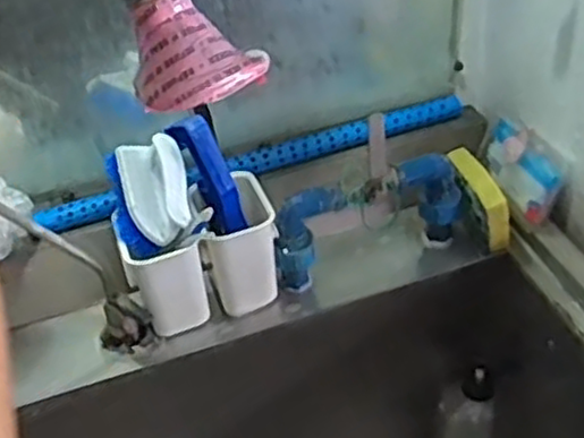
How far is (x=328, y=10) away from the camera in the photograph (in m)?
0.775

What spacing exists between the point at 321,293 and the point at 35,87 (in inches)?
14.33

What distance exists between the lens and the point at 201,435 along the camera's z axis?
3.570ft

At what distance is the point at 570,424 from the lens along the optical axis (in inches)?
34.50

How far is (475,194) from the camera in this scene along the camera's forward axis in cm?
81.0

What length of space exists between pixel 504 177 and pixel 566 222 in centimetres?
8.1

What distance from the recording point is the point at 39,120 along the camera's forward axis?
0.759 m

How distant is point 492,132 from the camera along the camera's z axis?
87.2 cm

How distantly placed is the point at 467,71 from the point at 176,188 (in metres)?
0.392

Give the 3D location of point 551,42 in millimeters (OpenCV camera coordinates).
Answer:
(258, -176, 756)

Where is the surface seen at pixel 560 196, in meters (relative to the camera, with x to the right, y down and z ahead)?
(0.277, -0.025, 0.799)

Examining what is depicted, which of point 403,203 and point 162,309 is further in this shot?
point 403,203

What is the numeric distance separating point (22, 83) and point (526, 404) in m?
0.663

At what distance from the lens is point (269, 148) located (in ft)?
2.777

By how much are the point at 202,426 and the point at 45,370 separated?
0.358 meters

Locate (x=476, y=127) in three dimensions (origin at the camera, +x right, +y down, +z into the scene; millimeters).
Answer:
(211, -106, 880)

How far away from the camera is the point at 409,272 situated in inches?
33.84

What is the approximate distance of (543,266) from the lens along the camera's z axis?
0.816 m

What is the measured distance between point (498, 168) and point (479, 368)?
0.228 meters
